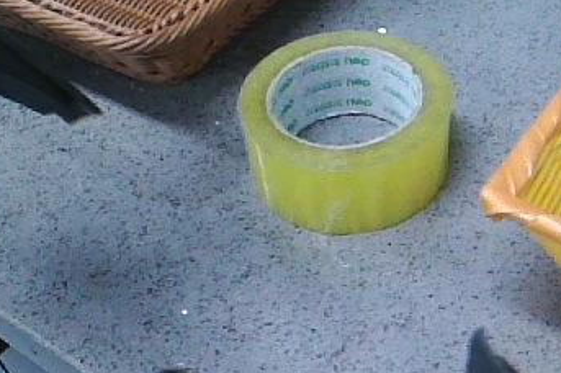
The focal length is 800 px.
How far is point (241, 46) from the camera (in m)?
0.530
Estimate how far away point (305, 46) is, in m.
0.448
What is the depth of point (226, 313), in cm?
39.0
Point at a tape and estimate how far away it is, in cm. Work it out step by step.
Location: (337, 188)
Endpoints: (244, 132), (448, 132)
Size in the image = 448 − 244 = 204 px
True size ≈ 10.3 cm
Depth = focal length × true size / size in the image = 800 × 10.3 / 204 = 40.4 cm
